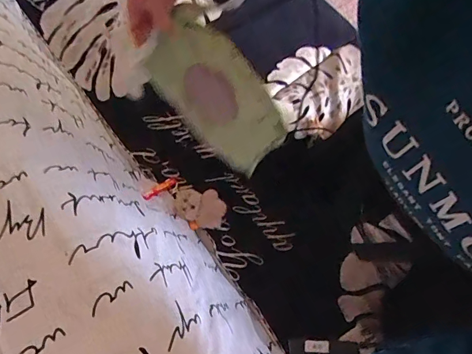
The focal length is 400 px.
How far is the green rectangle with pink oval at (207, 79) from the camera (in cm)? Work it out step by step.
Edge pixels: (173, 11), (277, 146)
True span ≈ 25.7 cm
Span in pixels = √((277 − 173)² + (146 − 11)²) = 170 px
Depth = focal length × true span ÷ span in pixels = 400 × 25.7 ÷ 170 = 60.5 cm
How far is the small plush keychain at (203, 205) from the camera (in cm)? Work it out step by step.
Edge pixels: (174, 205), (226, 205)
True span ≈ 11.0 cm
Span in pixels = 226 − 174 = 52 px
Depth = focal length × true span ÷ span in pixels = 400 × 11.0 ÷ 52 = 84.6 cm
